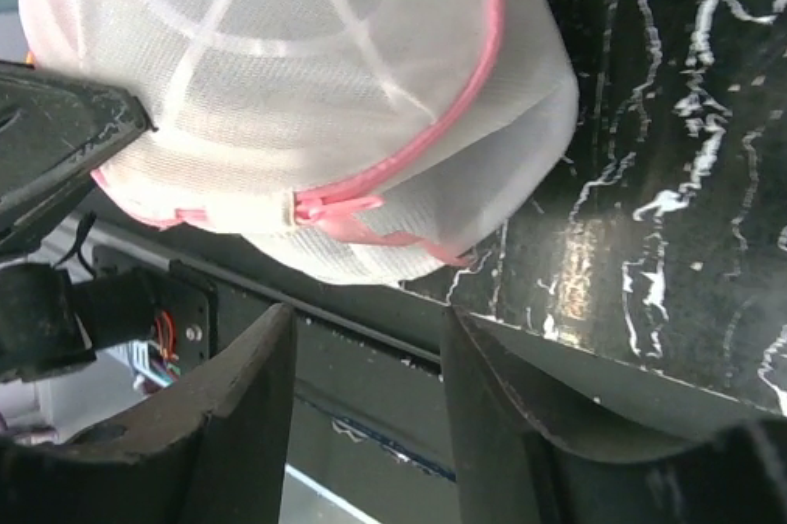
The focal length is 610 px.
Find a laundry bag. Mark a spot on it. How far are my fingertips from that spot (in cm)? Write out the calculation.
Where the fingertips would meet: at (364, 317), depth ≈ 14.9 cm
Laundry bag: at (328, 28), depth ≈ 17.1 cm
Forward = object depth - fingertip depth = 17.1 - 14.9 = 2.2 cm
Right of the fingertips ≈ -1.0 cm
Down from the fingertips ≈ -7.8 cm
Distance = sqrt(forward^2 + right^2 + down^2) = sqrt(2.2^2 + (-1.0)^2 + (-7.8)^2) = 8.2 cm
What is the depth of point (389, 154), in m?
0.18
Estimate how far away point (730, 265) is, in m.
0.25
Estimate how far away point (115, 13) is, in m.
0.17
